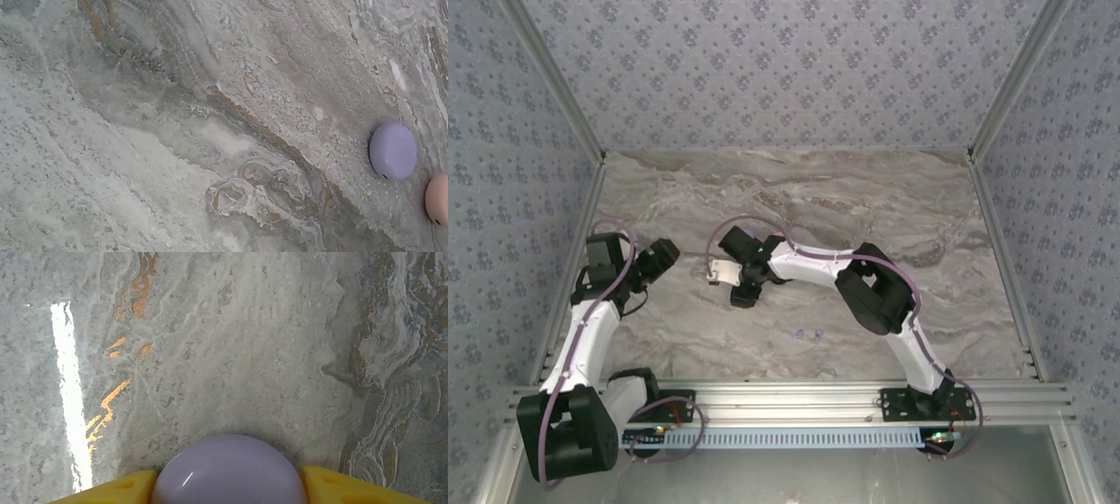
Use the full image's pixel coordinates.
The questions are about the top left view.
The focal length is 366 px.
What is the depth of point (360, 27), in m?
0.310
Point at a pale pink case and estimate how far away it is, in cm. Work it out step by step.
Position in the image: (445, 200)
Edges: (444, 174), (444, 225)
Span in pixels = 225 - 174 = 51 px
Actual span ≈ 4.7 cm
Distance from the camera = focal length × actual span / span in pixels = 366 × 4.7 / 51 = 33.7 cm
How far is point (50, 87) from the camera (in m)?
0.168
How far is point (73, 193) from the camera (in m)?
0.170
